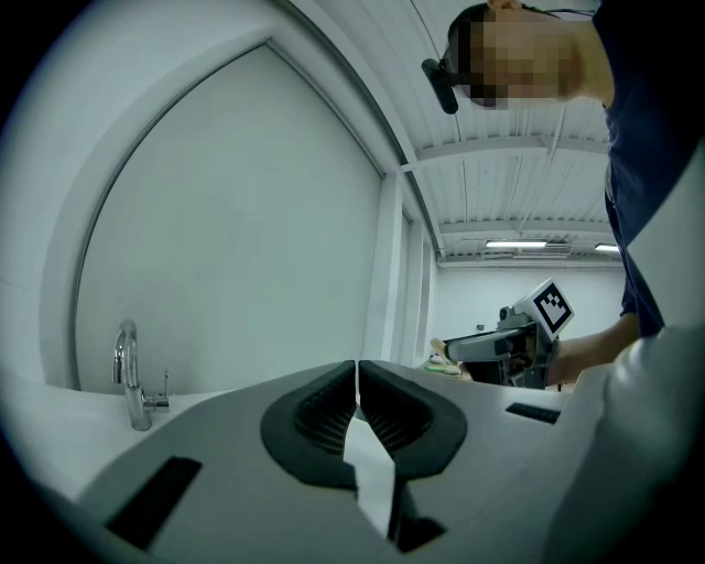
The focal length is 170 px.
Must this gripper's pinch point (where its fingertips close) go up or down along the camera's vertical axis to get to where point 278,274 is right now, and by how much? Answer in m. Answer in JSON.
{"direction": "up", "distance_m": 0.082}

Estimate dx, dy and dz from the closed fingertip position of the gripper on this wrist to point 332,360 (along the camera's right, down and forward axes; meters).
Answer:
(-0.146, 0.449, 0.875)

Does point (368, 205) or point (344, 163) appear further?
point (368, 205)

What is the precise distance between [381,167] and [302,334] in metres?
1.687

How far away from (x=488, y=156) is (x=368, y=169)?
123.4 centimetres

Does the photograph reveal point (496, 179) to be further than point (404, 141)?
Yes

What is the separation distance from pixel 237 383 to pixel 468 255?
486.0 cm

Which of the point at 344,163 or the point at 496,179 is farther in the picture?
the point at 496,179

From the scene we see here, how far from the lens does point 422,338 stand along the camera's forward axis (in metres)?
2.671

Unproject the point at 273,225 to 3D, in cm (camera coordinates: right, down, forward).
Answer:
(-34.2, -24.0, 64.8)

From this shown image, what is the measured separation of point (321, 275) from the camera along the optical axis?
0.903 m

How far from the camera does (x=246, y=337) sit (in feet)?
1.803

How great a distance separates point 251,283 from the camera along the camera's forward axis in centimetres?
57.5

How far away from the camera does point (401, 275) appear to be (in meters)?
2.039

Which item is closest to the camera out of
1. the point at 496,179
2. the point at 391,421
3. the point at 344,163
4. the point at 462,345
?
the point at 391,421

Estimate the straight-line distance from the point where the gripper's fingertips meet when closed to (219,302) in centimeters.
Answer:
59.0

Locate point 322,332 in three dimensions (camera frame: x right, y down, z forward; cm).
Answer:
(-18.1, 29.0, 91.4)

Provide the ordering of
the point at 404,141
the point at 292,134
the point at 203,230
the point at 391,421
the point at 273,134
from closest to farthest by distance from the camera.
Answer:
1. the point at 391,421
2. the point at 203,230
3. the point at 273,134
4. the point at 292,134
5. the point at 404,141

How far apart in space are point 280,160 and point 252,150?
143mm

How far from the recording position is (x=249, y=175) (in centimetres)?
52.8

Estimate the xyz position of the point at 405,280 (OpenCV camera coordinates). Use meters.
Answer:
(0.702, -0.014, 2.188)

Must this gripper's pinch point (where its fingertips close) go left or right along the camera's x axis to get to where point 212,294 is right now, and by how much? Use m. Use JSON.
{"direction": "left", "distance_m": 0.478}

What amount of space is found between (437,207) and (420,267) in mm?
1120

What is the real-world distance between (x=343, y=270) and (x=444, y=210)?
237.5 cm

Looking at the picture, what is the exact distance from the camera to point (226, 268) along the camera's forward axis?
493mm

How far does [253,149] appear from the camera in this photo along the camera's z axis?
519 millimetres

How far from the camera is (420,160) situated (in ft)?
4.750
